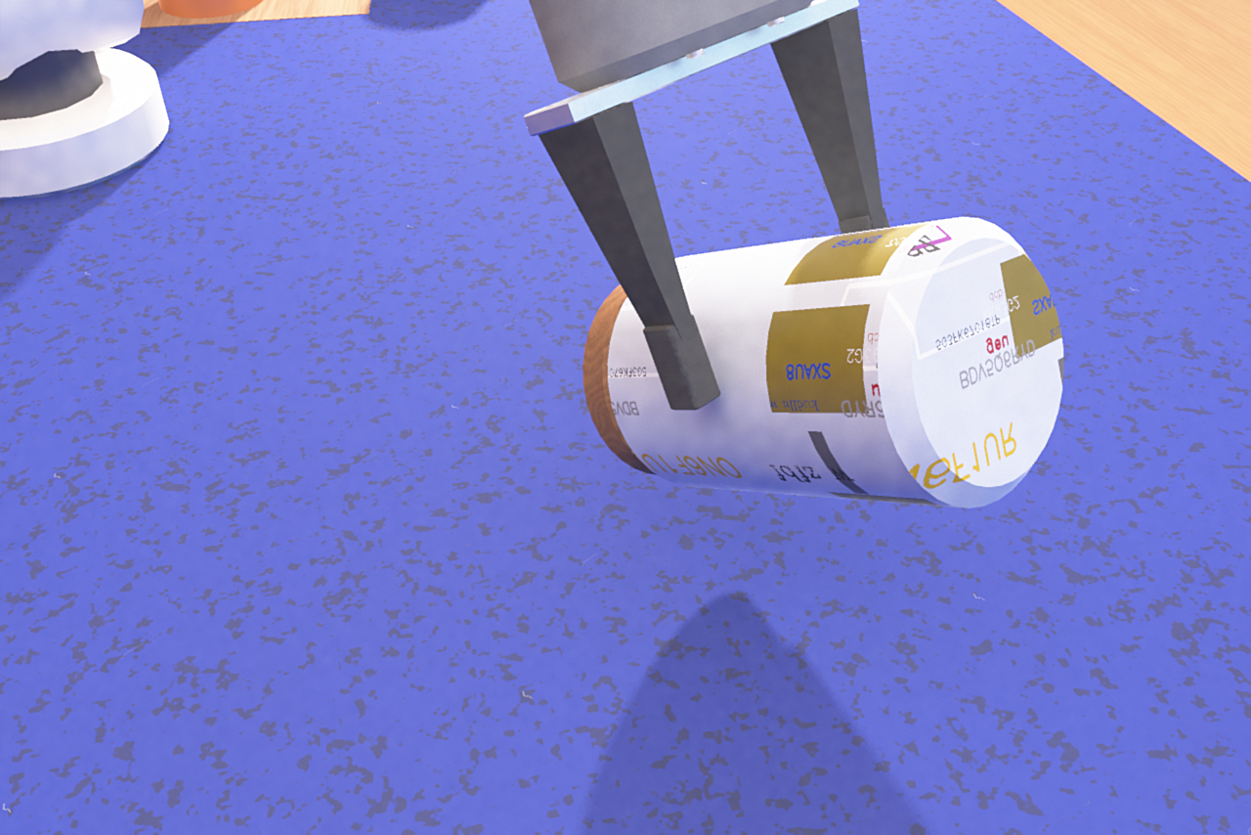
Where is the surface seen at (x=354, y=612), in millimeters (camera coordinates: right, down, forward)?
(-94, 67, 437)

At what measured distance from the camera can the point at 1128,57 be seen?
2.408 meters

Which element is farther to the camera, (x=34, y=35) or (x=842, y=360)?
(x=34, y=35)

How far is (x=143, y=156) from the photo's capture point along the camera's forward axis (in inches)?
27.99

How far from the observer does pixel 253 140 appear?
73.4 centimetres

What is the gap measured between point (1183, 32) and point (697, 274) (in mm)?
2469

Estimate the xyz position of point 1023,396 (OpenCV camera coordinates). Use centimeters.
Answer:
(11.0, -0.6, 34.8)

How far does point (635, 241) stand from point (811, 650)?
157 millimetres

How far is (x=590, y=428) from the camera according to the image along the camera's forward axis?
0.514 metres

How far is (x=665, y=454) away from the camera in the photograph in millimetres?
402

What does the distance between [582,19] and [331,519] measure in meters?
0.226

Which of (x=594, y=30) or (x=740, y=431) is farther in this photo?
(x=740, y=431)

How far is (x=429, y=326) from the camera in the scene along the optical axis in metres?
0.576

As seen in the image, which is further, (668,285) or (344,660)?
(344,660)

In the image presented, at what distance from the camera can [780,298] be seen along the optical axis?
0.353m

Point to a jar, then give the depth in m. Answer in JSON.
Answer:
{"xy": [846, 369], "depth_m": 0.327}

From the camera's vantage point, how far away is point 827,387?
334 mm

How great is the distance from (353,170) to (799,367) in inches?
16.87
